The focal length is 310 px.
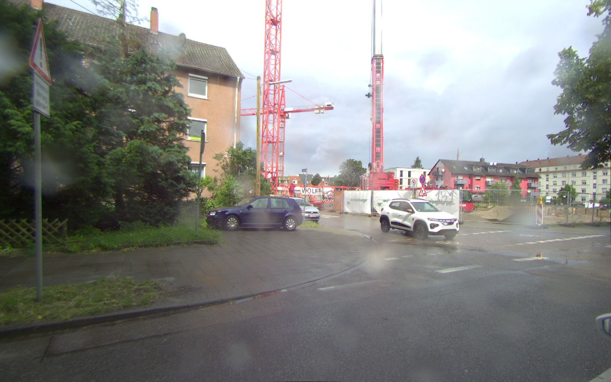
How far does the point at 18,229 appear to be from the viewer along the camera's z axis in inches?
265

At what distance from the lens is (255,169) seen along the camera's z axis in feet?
65.0

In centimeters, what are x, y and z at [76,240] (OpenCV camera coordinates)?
(-576, 112, 778)

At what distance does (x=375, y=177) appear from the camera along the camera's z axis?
29.5 m

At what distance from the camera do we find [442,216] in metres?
11.9

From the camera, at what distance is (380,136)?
112 ft

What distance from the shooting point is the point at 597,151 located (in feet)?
73.9

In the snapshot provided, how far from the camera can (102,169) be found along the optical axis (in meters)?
8.18

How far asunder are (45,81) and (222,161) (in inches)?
686

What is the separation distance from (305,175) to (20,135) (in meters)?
12.1

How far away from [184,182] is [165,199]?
954mm

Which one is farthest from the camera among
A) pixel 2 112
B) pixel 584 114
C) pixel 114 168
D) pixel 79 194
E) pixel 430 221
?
pixel 584 114

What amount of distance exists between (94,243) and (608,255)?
1356cm

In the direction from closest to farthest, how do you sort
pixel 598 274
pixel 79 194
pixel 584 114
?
1. pixel 598 274
2. pixel 79 194
3. pixel 584 114

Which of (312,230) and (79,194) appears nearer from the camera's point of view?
(79,194)

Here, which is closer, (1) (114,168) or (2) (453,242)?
(1) (114,168)

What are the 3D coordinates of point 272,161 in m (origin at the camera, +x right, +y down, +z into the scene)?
(-5.70, -4.87, 50.07)

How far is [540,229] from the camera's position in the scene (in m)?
16.8

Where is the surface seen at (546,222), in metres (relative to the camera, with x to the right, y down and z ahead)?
(13.85, 1.61, 18.14)

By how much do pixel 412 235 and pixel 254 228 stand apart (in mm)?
6275

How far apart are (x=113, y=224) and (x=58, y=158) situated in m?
3.60

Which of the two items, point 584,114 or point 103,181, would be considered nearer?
point 103,181

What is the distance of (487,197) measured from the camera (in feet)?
262
